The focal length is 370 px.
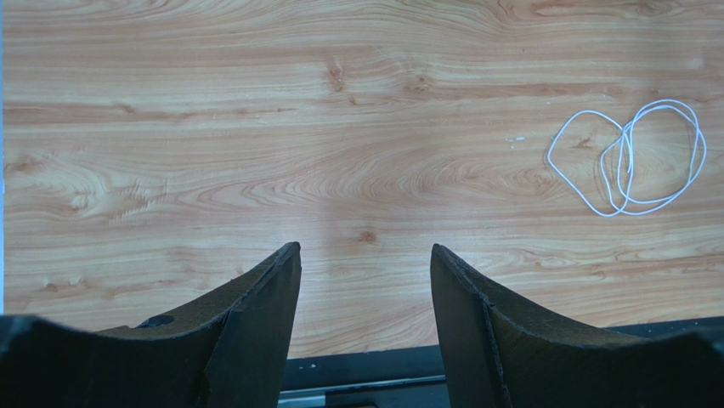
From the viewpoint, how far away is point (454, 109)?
395mm

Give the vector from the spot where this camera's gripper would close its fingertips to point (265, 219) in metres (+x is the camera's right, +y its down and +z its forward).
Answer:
(-0.102, -0.006, 0.220)

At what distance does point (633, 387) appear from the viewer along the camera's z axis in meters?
0.04

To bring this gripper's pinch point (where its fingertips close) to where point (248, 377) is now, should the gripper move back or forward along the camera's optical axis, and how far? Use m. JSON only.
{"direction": "back", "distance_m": 0.066}

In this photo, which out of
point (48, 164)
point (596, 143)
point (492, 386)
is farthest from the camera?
point (596, 143)

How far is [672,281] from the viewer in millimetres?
408

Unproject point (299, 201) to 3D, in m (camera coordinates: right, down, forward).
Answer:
(-0.070, -0.006, 0.374)

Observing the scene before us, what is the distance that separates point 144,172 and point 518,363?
1.285 ft

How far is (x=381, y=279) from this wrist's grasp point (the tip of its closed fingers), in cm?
23.4

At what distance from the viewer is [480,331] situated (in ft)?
0.27

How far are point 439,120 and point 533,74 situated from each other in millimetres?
122

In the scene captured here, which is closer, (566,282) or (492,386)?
(492,386)

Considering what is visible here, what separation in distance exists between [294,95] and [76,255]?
263mm

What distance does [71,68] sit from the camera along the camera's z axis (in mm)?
359

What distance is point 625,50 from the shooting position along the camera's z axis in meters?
0.42

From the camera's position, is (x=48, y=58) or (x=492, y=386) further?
(x=48, y=58)

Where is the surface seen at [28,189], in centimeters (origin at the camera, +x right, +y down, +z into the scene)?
(-32.7, -1.7, 34.9)

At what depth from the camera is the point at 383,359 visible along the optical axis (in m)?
0.37

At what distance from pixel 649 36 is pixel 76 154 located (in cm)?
63.6

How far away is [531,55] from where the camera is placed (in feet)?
1.34

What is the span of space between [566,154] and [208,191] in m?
0.38

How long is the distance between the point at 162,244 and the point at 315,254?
15.0 centimetres

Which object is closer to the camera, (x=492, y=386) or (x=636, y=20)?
(x=492, y=386)

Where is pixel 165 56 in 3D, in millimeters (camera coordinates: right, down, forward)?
(-206, -153, 369)

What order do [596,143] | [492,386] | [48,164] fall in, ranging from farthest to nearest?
[596,143] > [48,164] > [492,386]

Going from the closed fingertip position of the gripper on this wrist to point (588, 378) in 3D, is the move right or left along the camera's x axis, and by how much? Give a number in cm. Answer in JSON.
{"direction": "right", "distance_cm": 3.0}

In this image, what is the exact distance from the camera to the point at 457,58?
0.40 m
